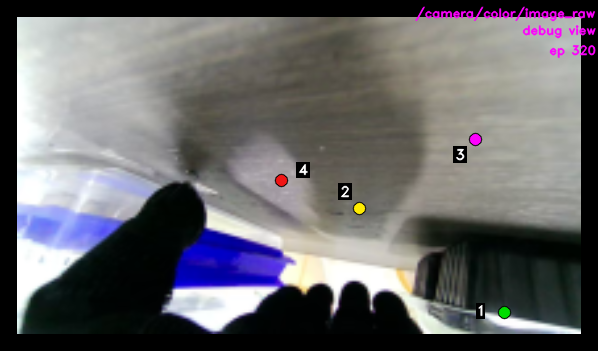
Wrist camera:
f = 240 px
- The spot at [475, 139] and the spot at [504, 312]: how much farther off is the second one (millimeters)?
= 44
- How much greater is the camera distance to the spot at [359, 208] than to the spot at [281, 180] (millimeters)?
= 22
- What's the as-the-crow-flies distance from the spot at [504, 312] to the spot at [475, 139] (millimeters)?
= 83
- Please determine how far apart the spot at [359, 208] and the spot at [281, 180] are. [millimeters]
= 41
